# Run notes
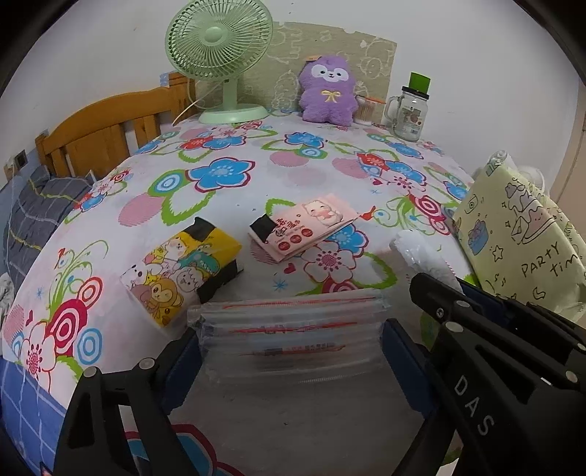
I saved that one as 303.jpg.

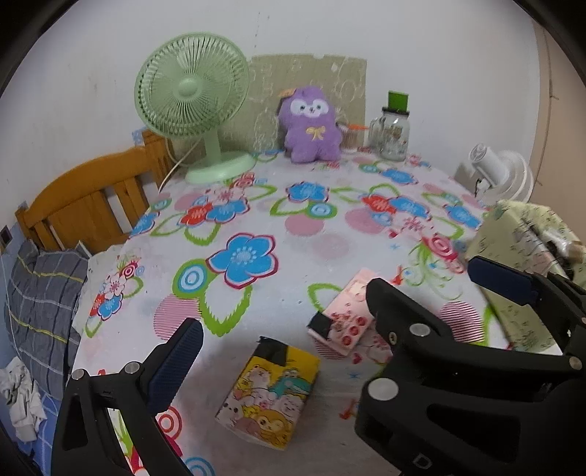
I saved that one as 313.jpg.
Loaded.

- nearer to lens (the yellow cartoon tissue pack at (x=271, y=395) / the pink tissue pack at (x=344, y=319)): the yellow cartoon tissue pack
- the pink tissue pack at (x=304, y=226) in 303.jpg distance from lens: 17.5 centimeters
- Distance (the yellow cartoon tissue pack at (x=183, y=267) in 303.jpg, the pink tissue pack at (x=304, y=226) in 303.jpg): 9.6 centimeters
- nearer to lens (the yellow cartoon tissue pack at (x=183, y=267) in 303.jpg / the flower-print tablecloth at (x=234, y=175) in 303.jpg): the yellow cartoon tissue pack
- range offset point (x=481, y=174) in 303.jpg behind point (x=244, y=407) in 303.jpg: 6.1 centimeters
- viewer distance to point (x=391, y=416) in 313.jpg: 3.7 centimeters
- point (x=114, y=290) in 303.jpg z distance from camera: 12.9 centimeters
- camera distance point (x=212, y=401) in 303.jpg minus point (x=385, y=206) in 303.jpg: -13.3 centimeters
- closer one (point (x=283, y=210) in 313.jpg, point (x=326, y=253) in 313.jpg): point (x=326, y=253) in 313.jpg
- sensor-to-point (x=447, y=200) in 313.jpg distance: 35.9 centimeters
